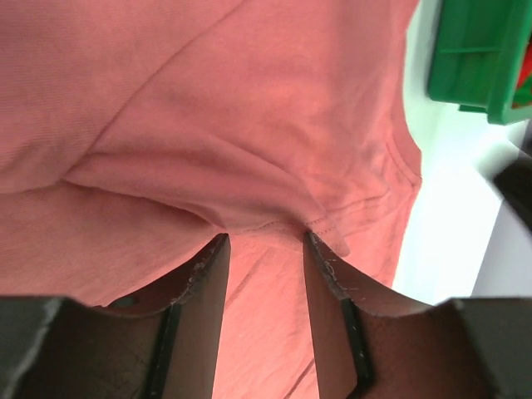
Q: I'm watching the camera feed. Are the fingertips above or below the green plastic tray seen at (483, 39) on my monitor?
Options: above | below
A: below
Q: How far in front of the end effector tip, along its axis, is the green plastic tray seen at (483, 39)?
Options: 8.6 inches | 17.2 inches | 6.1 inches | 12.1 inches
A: 6.1 inches
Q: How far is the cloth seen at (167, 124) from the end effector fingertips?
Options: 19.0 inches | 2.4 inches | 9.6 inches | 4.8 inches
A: 2.4 inches
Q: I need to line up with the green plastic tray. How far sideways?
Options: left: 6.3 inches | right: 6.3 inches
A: right: 6.3 inches
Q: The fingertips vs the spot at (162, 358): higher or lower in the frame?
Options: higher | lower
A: higher
